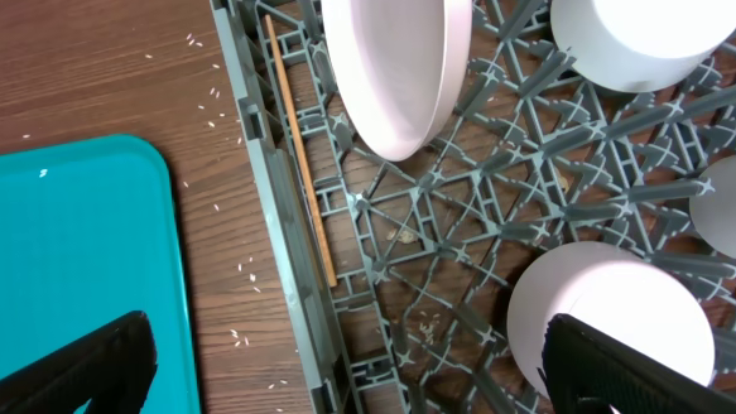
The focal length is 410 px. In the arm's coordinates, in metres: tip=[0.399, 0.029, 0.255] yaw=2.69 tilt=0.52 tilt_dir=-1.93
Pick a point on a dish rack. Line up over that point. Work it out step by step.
Dish rack: at (427, 224)
Where the gripper would land: (365, 255)
Gap right in the picture: about 0.050 m
Gap up in the picture: about 0.027 m
Picture right, in the arm's axes = (cos(yaw), sin(yaw)) = (cos(2.69), sin(2.69)) = (-0.900, 0.436)
Picture up, in the arm's axes = (-sin(yaw), cos(yaw)) = (-0.436, -0.900)
Move = gap right * picture right + gap up * picture up = 0.050 * (-0.900, 0.436) + 0.027 * (-0.436, -0.900) = (-0.057, -0.002) m
Target = tip + move = (0.399, 0.029) + (-0.057, -0.002) = (0.342, 0.027) m
Length of the move = sqrt((-0.057)^2 + (-0.002)^2) = 0.057 m
Lined up already (within 0.02 m)? 0.057 >= 0.02, so no
